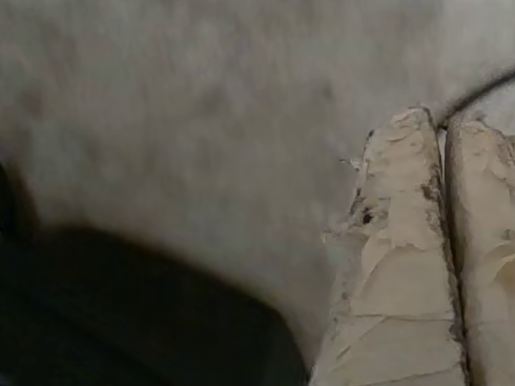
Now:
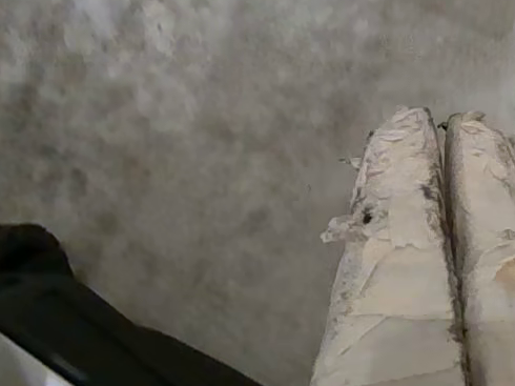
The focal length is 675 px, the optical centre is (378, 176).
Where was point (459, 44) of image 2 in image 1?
out of view
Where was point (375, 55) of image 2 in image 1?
out of view
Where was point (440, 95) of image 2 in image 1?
out of view
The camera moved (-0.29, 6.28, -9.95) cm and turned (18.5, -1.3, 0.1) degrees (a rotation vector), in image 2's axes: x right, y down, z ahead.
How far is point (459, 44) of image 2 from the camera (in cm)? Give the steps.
Match in image 1: out of view, so can't triangulate
Estimated depth ≈ 53.2 cm
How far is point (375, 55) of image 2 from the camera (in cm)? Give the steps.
Match in image 1: out of view, so can't triangulate
Estimated depth ≈ 53.7 cm
